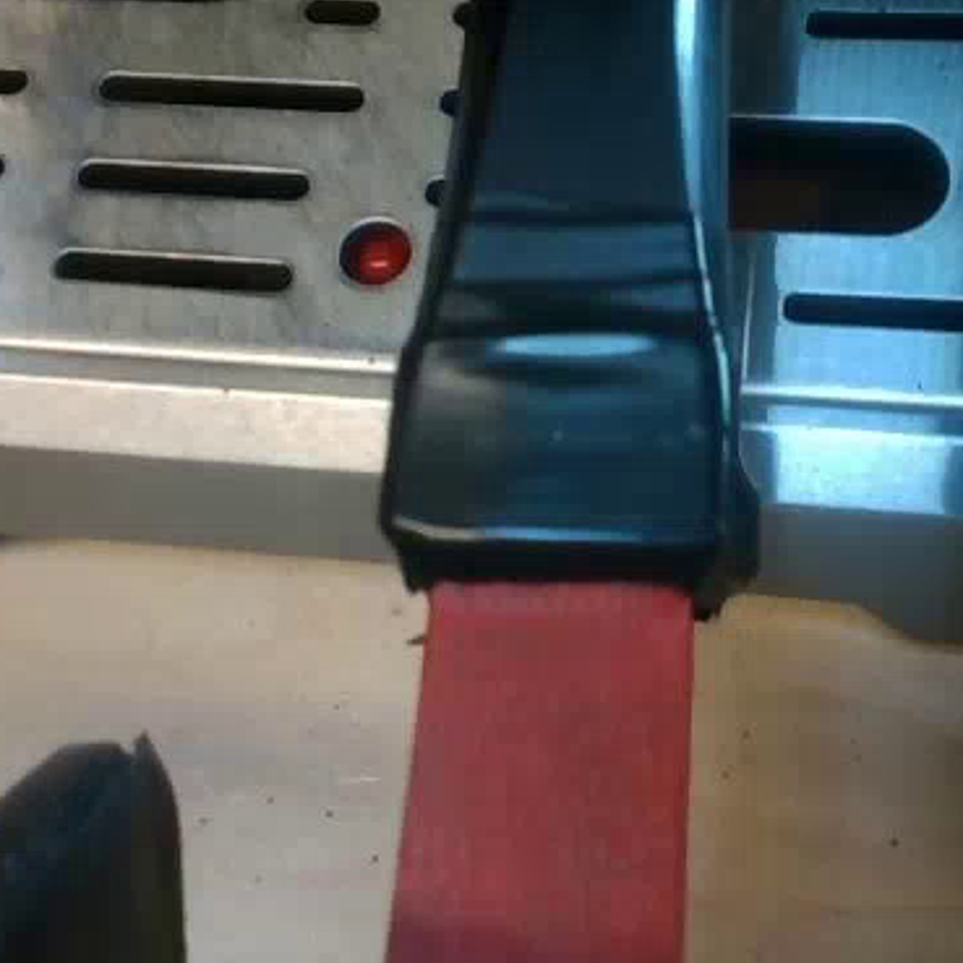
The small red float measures 0.011 m across.
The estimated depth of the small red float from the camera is 0.240 m.
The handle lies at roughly 0.117 m from the camera.
